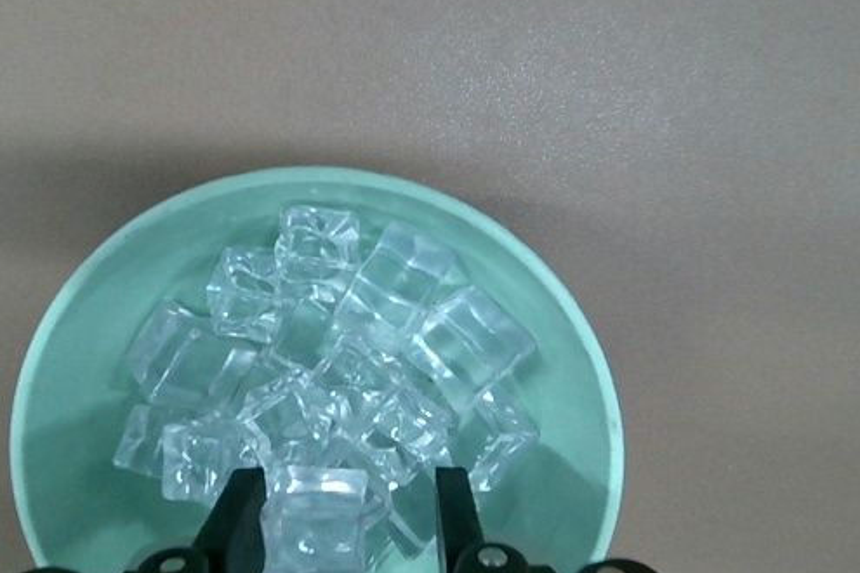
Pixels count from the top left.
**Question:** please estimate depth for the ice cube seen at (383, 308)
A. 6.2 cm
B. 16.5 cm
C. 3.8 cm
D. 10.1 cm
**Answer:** B.

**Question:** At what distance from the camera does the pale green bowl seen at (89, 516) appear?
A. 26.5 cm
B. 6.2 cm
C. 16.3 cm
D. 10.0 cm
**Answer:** C.

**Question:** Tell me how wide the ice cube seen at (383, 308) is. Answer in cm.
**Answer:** 1.9 cm

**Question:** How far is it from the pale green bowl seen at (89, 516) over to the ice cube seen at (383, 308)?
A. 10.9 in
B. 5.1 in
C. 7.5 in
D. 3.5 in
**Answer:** D.

